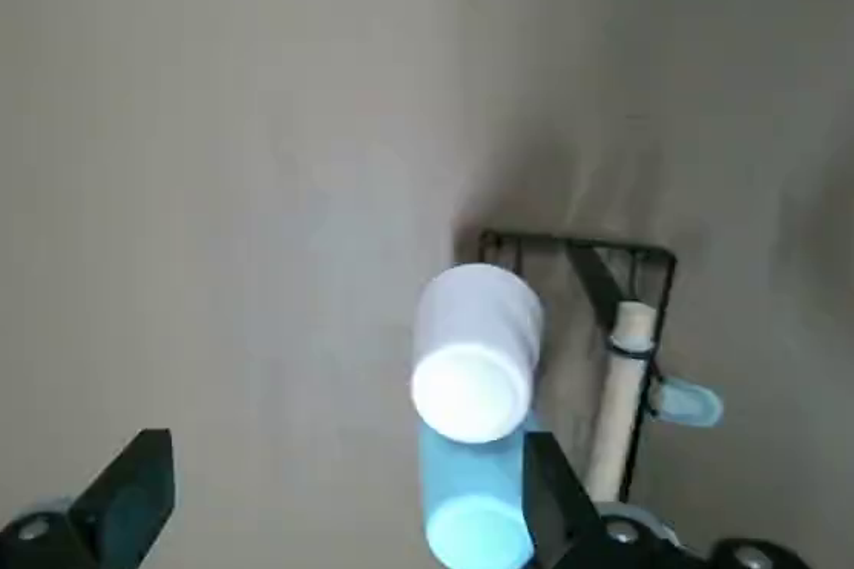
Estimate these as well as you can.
Q: Is the gripper's aim off the white cup @ (477, 344) by no more than 0.03 m?
A: No.
Q: Would moving the gripper 0.3 m in its pointing direction leave it still before the white cup @ (477, 344)?
A: No.
